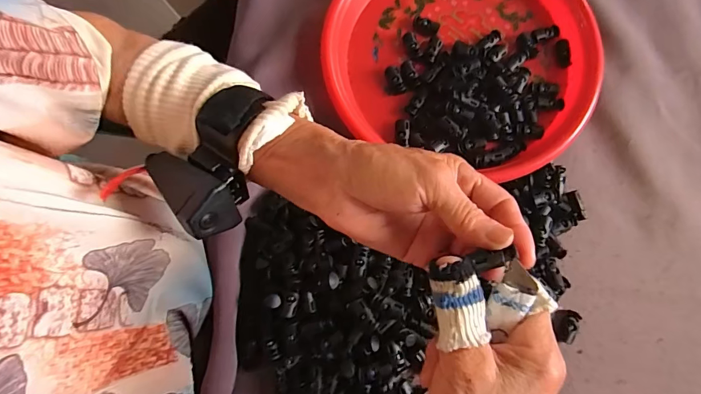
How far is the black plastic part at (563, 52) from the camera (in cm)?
39.2
